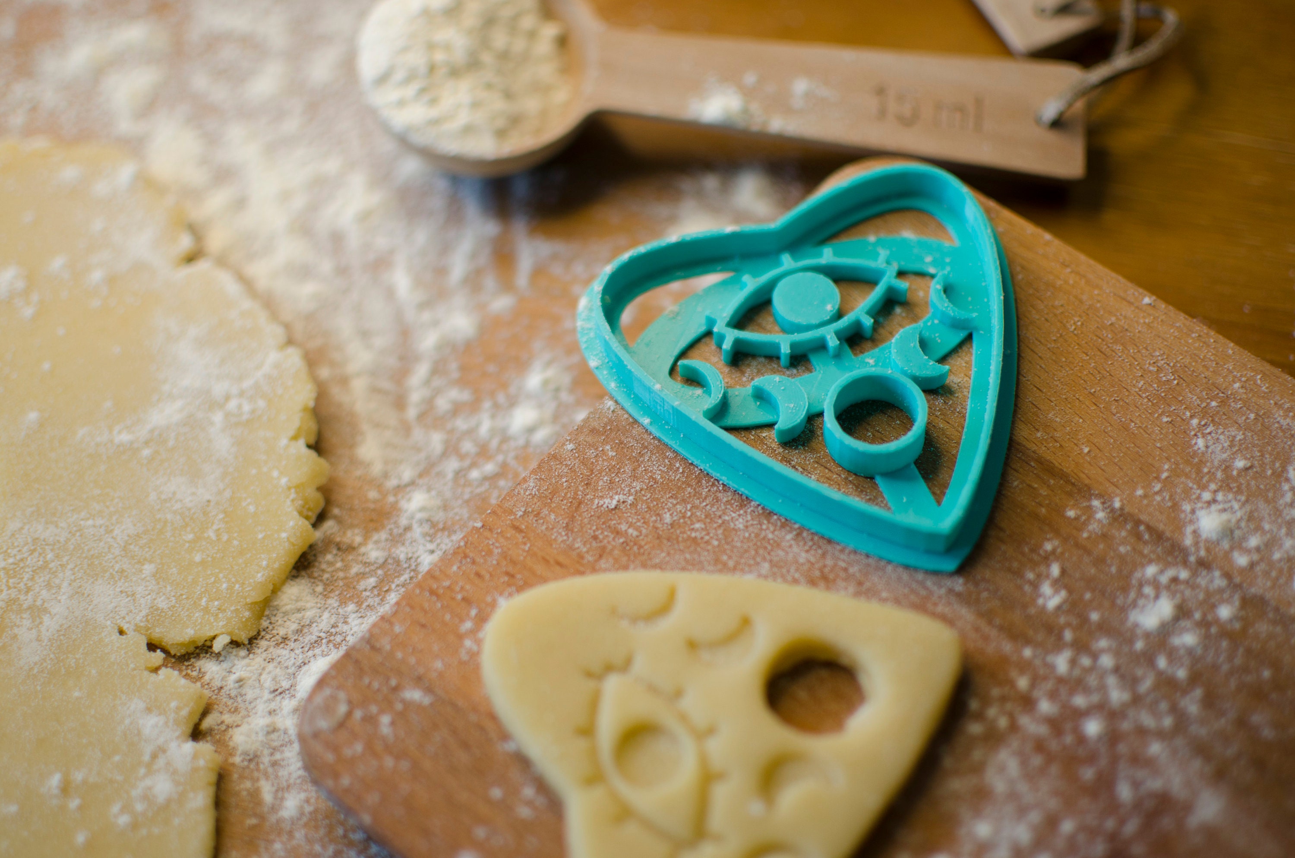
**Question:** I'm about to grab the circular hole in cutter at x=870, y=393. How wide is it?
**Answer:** 1.7 centimeters

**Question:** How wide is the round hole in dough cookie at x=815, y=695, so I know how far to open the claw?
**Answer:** 1.4 centimeters

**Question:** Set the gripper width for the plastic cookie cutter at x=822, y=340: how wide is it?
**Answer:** 7.3 centimeters

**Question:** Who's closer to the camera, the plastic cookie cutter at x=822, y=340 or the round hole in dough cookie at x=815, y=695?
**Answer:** the round hole in dough cookie

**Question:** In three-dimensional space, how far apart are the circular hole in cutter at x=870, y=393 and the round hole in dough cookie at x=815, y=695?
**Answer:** 5.0 centimeters

